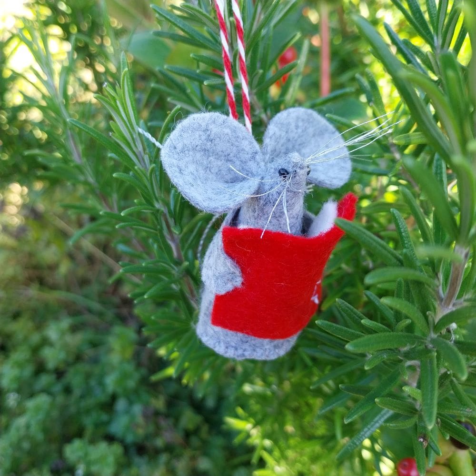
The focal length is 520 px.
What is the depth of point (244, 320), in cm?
19.7
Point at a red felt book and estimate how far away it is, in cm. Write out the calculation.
Position in the image: (275, 279)
Edge pixels: (228, 329), (352, 194)
Span in the image = √((352 − 228)² + (329 − 194)²) = 183 px
Real span ≈ 6.4 cm
Distance from the camera = focal length × real span / span in the image = 520 × 6.4 / 183 = 18.2 cm
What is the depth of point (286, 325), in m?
0.197
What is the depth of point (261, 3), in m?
0.198
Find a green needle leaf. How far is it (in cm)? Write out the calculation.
Position in the image: (429, 389)
Edge pixels: (429, 355), (429, 429)
Span in the image = 429 − 355 = 74 px
Real span ≈ 2.2 cm
Distance from the camera = focal length × real span / span in the image = 520 × 2.2 / 74 = 15.5 cm
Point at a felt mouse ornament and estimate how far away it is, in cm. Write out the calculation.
Position in the image: (260, 223)
Edge pixels: (262, 359), (269, 123)
Span in the image = √((269 − 262)² + (359 − 123)²) = 236 px
Real span ≈ 8.4 cm
Distance from the camera = focal length × real span / span in the image = 520 × 8.4 / 236 = 18.5 cm
